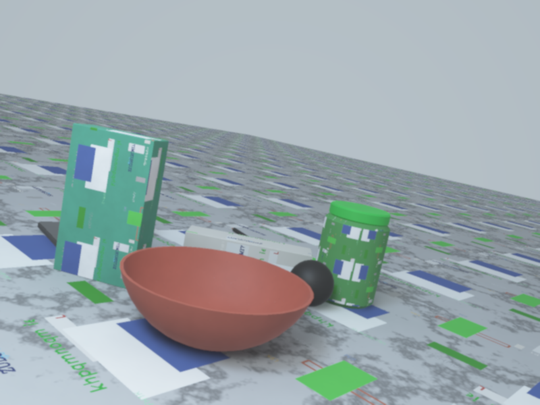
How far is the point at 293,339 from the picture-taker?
20.51 inches

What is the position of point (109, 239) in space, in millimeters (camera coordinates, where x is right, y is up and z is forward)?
(-176, -41, 565)

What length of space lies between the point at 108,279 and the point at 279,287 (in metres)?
0.19

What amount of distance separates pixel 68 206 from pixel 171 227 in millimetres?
324

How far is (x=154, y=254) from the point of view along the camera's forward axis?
0.54 m

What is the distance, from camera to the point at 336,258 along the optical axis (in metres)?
0.64

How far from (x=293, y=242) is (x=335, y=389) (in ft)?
1.75

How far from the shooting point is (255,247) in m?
0.73

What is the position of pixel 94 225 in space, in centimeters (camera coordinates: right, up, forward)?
(-19.3, -2.5, 56.7)

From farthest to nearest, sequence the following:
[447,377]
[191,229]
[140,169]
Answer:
[191,229], [140,169], [447,377]

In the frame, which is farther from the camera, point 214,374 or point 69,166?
point 69,166

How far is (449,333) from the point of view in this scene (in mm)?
632

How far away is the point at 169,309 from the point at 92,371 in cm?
7.2

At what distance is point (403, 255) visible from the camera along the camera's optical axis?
3.426 feet

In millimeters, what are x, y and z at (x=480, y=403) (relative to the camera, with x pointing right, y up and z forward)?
(189, -181, 463)

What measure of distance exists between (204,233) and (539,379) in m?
0.45

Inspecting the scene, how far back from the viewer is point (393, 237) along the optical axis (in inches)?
48.55

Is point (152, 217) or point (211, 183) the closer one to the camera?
point (152, 217)

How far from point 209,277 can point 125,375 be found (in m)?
0.19

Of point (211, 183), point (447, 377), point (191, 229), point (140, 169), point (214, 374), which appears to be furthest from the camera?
point (211, 183)

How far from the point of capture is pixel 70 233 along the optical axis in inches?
22.61

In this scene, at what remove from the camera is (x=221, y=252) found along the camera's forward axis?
0.58 metres

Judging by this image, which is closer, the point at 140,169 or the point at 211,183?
the point at 140,169
